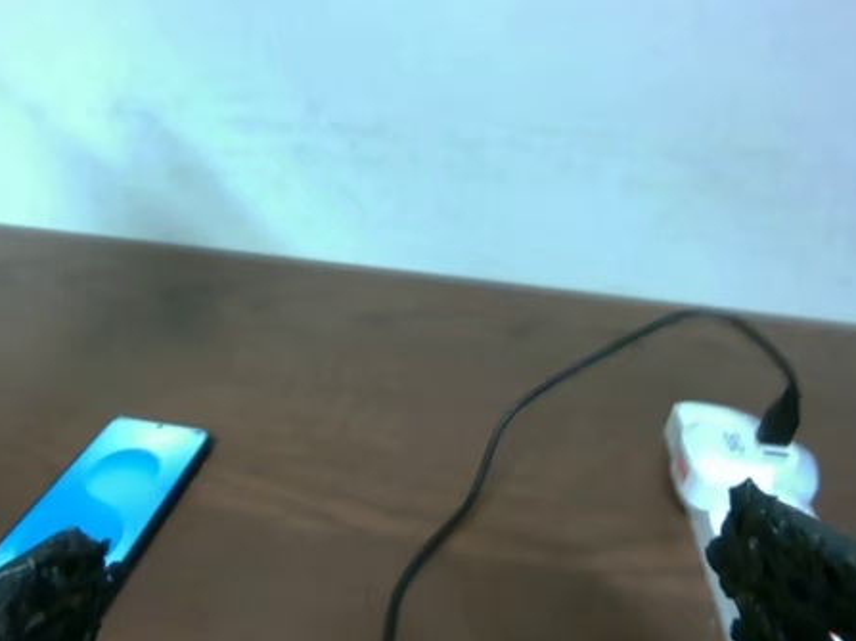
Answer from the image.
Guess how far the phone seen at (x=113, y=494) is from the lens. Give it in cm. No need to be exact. ~37cm.
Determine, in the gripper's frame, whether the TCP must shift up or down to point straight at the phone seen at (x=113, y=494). Down.
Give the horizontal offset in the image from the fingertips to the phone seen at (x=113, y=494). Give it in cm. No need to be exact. Left by 16cm.
